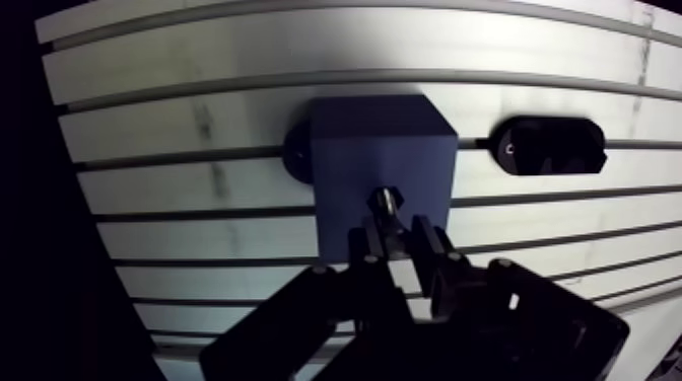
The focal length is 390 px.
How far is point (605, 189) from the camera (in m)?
0.294
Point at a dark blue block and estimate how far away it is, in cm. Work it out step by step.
Position in the image: (381, 152)
Opposite edges: (313, 180), (451, 175)
Size in the image = √((451 − 313)² + (180 − 175)²) = 138 px
True size ≈ 7.2 cm
Distance from the camera = focal length × true size ÷ size in the image = 390 × 7.2 ÷ 138 = 20.3 cm
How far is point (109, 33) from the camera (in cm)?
22.3
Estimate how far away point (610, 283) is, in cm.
35.5
